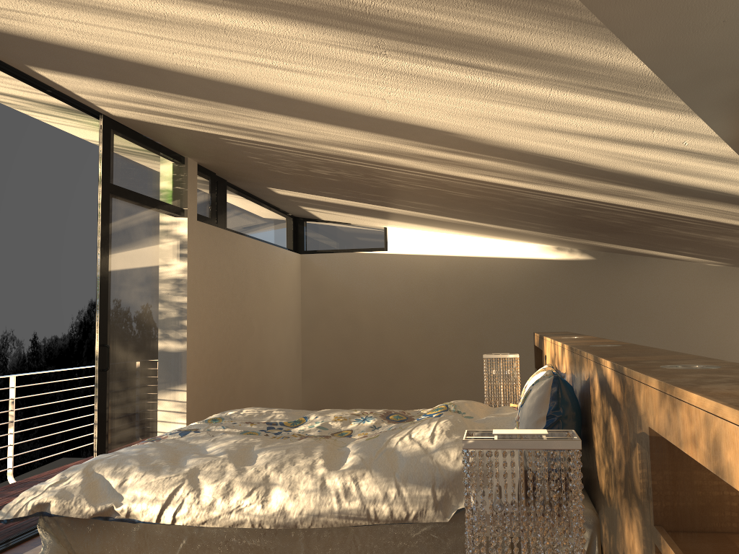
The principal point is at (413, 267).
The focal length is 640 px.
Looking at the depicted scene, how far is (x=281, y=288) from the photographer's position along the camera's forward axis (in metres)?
7.35

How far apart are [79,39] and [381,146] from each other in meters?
1.76

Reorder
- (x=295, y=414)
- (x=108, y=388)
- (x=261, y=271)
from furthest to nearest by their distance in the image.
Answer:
(x=261, y=271)
(x=108, y=388)
(x=295, y=414)

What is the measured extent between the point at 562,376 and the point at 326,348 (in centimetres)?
507

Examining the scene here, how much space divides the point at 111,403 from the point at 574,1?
145 inches

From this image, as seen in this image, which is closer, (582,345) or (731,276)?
(582,345)

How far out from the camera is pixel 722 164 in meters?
3.41

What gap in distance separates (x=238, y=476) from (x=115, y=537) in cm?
49

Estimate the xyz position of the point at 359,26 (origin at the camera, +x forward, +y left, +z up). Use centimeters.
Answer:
(230, 20, 87)

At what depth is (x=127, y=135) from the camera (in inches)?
173

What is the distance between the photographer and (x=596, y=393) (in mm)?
2112

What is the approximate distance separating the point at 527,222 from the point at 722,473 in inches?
211

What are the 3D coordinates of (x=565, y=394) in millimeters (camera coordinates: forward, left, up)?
(2248, -533, -450)

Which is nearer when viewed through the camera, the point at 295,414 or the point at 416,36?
the point at 416,36

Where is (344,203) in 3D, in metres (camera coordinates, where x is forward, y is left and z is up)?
(6.56, 0.71, 0.65)

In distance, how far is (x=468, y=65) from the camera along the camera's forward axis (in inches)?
99.4

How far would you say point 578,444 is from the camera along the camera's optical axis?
50.6 inches

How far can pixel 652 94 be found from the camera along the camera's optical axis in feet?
8.41

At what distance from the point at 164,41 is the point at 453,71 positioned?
1.23m

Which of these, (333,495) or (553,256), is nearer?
(333,495)

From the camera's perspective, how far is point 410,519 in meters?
2.14

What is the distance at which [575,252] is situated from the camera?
25.1ft

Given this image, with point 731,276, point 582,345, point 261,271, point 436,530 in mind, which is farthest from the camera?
point 731,276
